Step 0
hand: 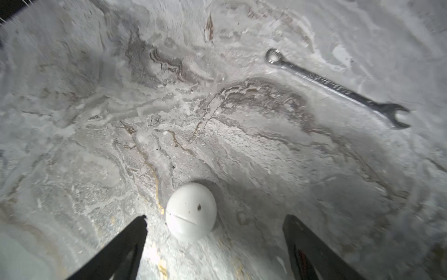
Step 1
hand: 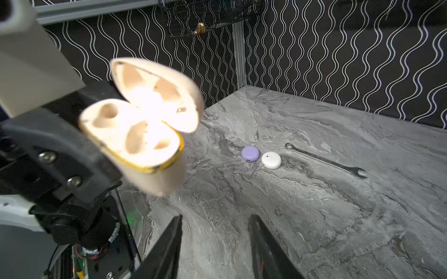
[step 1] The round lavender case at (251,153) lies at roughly 43 cm from the camera.
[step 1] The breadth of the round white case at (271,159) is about 5 cm.
